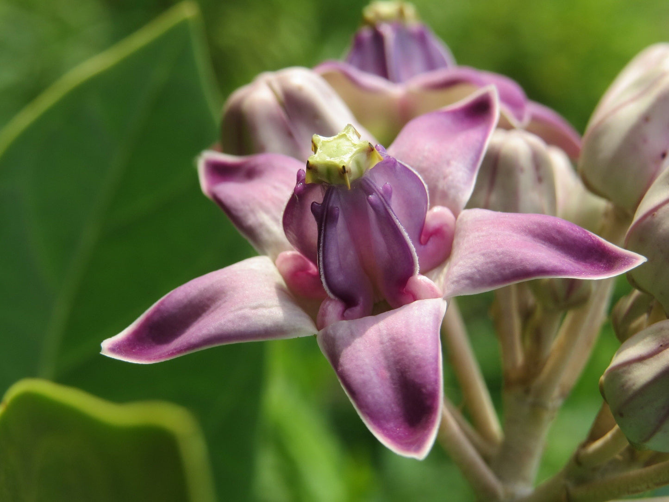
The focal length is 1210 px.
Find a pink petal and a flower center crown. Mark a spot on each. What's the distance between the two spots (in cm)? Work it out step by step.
Pink petal: at (215, 315), depth ≈ 8.6 cm
Flower center crown: at (340, 158), depth ≈ 8.7 cm
Offset in the image plane ≈ 1.4 cm
Depth offset = 8.7 - 8.6 = 0.1 cm
Total distance = sqrt(offset in the image plane^2 + depth offset^2) = sqrt(1.4^2 + 0.1^2) = 1.4 cm
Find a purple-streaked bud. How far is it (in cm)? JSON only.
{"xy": [284, 114], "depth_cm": 10.7}
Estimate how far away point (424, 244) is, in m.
0.094
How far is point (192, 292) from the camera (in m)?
0.088
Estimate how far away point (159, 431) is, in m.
0.074
